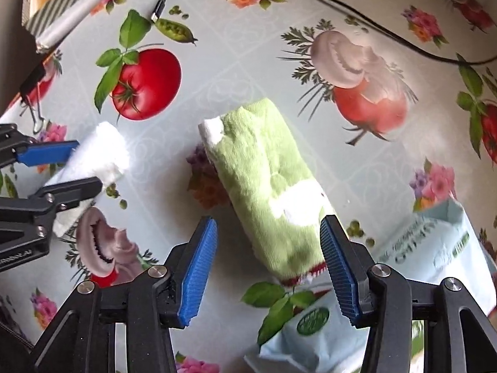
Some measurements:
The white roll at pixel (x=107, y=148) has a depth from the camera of 16.5 centimeters.
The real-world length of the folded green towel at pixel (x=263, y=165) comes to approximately 10.1 centimeters.
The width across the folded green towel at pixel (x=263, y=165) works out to 5.2 centimeters.
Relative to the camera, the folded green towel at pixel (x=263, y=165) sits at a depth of 14.0 centimeters.
